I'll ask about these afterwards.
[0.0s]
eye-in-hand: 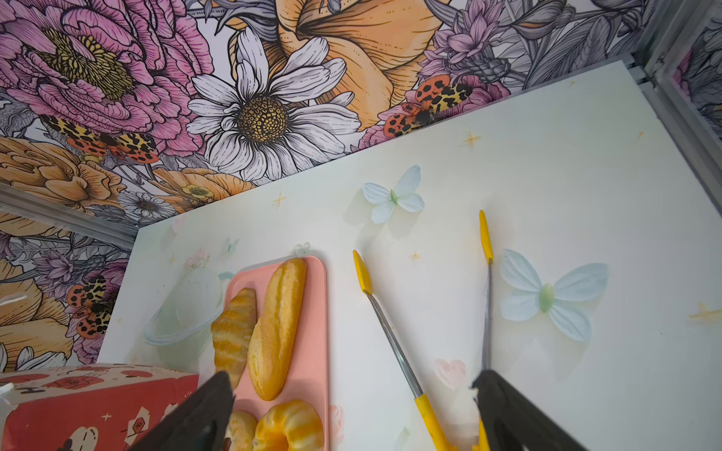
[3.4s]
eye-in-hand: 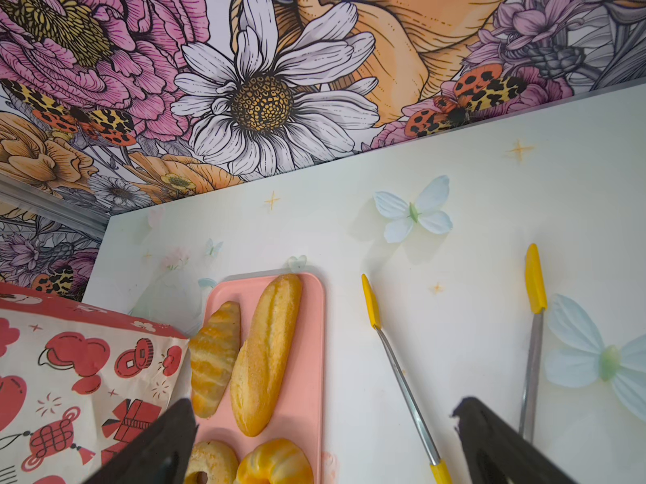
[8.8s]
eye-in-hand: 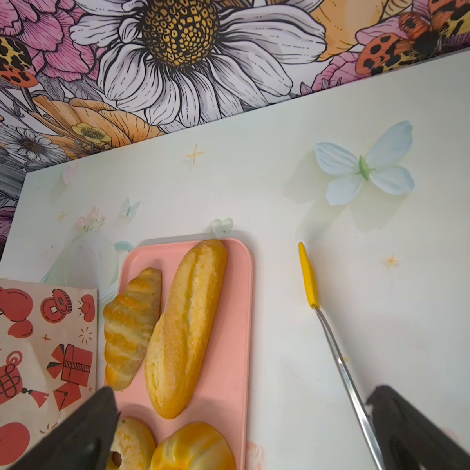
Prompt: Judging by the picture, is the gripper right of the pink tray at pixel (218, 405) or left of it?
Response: right

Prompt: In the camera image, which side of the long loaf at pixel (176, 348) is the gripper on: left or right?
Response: right

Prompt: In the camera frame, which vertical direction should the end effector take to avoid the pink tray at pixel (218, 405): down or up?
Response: up

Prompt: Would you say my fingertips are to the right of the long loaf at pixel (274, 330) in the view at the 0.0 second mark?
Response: yes

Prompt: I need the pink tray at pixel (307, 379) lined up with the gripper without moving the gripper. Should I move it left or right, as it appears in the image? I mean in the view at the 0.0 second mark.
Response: right

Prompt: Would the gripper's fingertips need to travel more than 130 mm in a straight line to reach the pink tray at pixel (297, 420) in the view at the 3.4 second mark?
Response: yes

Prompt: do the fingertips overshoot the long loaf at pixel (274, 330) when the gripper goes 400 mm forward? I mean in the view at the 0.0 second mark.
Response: yes

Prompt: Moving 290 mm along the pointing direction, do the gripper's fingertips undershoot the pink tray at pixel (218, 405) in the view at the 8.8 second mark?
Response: no

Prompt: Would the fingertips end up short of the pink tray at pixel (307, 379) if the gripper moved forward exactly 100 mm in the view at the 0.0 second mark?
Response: yes

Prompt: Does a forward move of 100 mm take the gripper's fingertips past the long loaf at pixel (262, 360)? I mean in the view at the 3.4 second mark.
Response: no

